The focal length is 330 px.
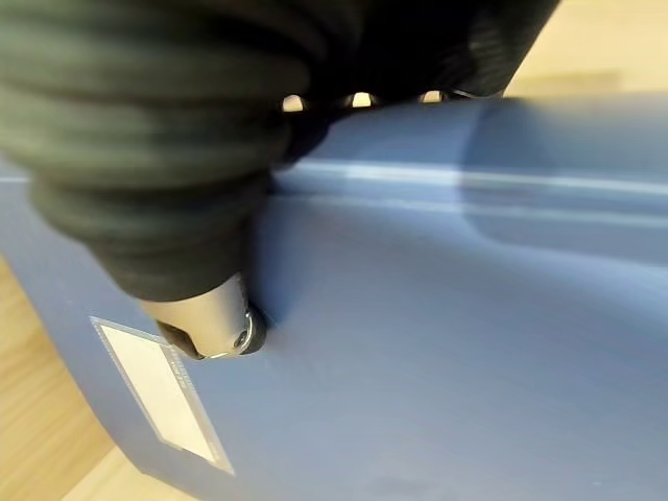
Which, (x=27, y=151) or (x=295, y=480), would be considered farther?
(x=295, y=480)

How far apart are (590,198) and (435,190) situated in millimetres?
23

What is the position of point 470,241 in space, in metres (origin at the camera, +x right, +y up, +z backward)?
(0.028, 0.004, -0.061)

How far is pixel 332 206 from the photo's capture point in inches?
2.69

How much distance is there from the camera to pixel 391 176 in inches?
2.38

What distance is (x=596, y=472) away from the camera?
0.292 ft

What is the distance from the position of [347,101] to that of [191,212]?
51mm

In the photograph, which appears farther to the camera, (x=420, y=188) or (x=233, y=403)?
(x=233, y=403)

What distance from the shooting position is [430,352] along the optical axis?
0.076 meters

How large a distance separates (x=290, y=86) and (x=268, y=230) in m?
0.031

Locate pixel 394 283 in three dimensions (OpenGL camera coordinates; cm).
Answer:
(1.6, -0.4, -7.1)

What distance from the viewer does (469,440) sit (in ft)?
0.275

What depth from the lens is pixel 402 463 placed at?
96mm

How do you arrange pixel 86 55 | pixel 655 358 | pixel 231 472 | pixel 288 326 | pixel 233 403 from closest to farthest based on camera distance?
pixel 86 55, pixel 655 358, pixel 288 326, pixel 233 403, pixel 231 472

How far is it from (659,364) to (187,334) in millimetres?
98

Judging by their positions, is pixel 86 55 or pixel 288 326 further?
pixel 288 326

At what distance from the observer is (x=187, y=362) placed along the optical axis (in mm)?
120

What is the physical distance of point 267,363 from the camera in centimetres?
10.4

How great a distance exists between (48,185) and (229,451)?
0.125 metres

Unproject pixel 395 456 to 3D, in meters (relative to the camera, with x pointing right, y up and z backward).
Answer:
(0.023, -0.056, -0.096)

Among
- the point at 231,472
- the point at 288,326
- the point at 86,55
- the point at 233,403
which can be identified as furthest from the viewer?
the point at 231,472

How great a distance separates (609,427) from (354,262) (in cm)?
6.6

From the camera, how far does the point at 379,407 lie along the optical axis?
0.089 m
